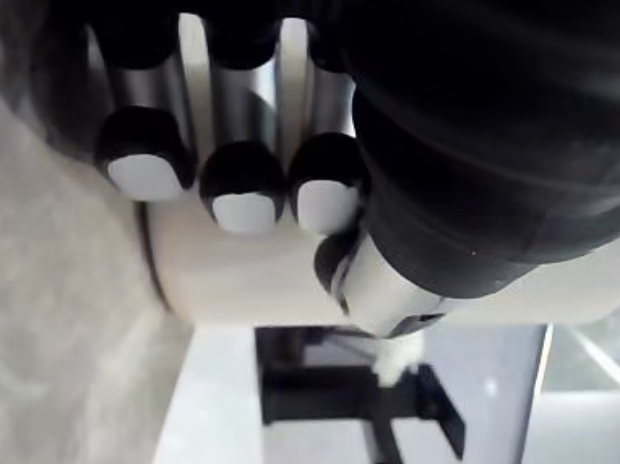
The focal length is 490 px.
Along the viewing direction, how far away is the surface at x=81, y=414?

about 0.100 m

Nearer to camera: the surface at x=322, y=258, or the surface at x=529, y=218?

the surface at x=529, y=218

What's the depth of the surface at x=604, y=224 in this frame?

about 0.075 m

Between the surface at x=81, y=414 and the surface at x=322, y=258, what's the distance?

about 0.066 m

